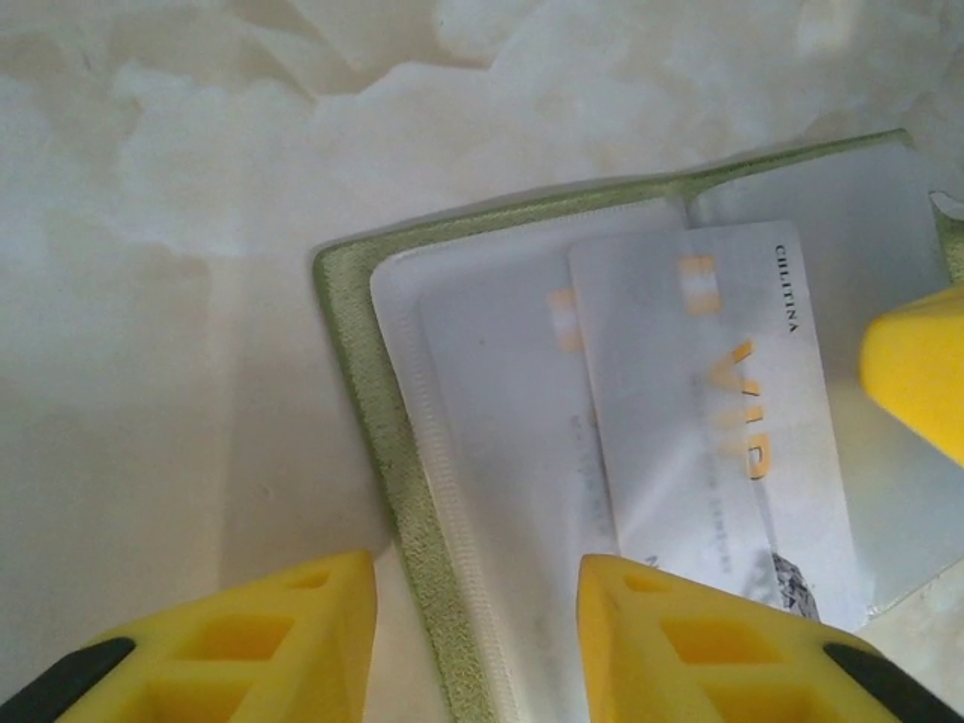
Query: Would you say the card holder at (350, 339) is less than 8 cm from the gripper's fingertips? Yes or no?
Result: Yes.
